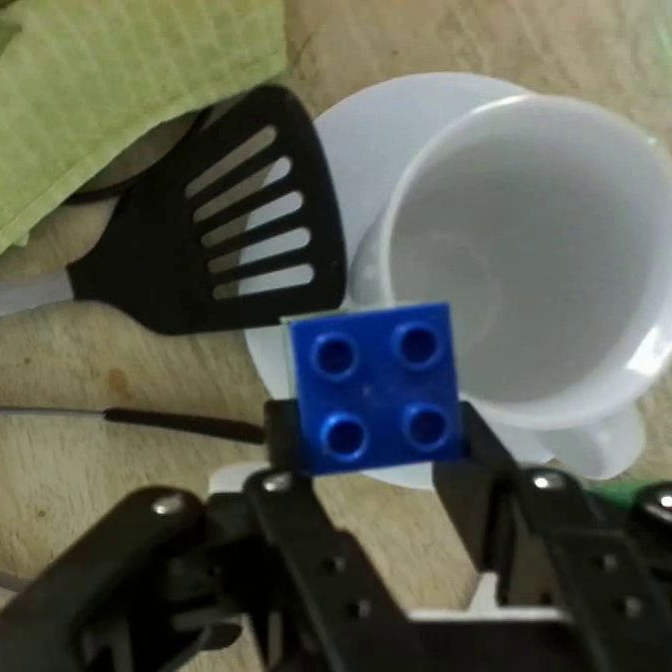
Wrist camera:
(1) How far off is the blue block located at 376,390 from whoever took this picture? Answer in a sentence.
Solution: The blue block located at 376,390 is at a depth of 15 centimetres.
(2) 5 centimetres wide hole, the blue block located at 376,390 pass or not
Solution: yes
(3) Compare the depth of the white mug located at 552,221 and the black slotted spatula located at 160,251. Which is farther? Answer in a sentence.
Solution: Between the white mug located at 552,221 and the black slotted spatula located at 160,251, the more distant from the lens is the black slotted spatula.
(4) Could you work out the distance between the blue block located at 376,390 and the saucer located at 370,136? Answer in a sentence.
Solution: The distance separating the blue block located at 376,390 and the saucer located at 370,136 is roughly 19 centimetres.
